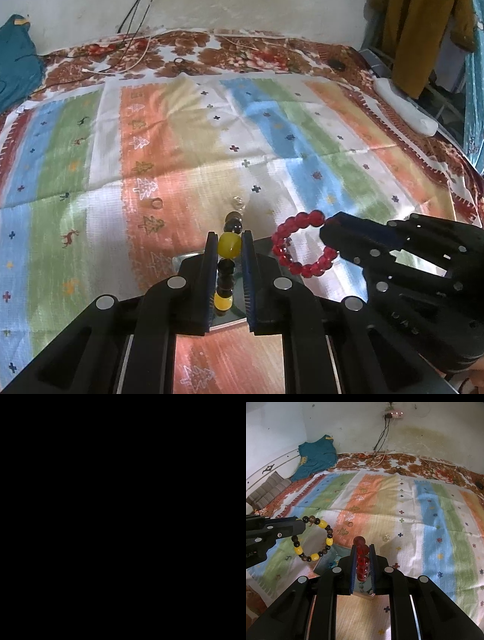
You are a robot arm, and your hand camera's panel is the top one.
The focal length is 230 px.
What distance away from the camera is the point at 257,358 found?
23.8 centimetres

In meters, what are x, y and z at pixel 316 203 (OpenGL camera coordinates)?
(0.141, -0.012, -0.424)

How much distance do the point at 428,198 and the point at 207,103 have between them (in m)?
0.684

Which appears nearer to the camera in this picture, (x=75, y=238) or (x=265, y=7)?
(x=75, y=238)

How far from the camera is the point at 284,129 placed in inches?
21.59

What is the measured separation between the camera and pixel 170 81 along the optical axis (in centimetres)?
62.0

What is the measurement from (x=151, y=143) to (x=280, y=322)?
45.5cm

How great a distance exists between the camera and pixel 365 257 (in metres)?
0.126

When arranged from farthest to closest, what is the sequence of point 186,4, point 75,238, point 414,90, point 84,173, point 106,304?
point 414,90 → point 186,4 → point 84,173 → point 75,238 → point 106,304

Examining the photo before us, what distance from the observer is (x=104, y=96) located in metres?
0.513

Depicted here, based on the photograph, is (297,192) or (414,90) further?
(414,90)

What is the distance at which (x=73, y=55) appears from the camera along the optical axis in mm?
601

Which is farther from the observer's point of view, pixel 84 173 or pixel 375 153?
pixel 375 153

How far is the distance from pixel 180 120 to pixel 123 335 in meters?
0.508

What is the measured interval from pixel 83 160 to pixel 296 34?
113.5 centimetres

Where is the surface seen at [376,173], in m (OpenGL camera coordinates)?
(0.354, 0.057, -0.531)

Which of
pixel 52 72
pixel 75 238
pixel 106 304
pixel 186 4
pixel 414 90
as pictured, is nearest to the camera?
pixel 106 304

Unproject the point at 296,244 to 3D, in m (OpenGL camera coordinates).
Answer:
(0.085, -0.075, -0.354)

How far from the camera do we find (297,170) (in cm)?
46.3

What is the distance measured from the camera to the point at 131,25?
69.1 centimetres

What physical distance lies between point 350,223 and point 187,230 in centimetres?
25.2

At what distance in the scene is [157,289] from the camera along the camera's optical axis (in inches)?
2.86

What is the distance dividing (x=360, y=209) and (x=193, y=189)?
337 millimetres
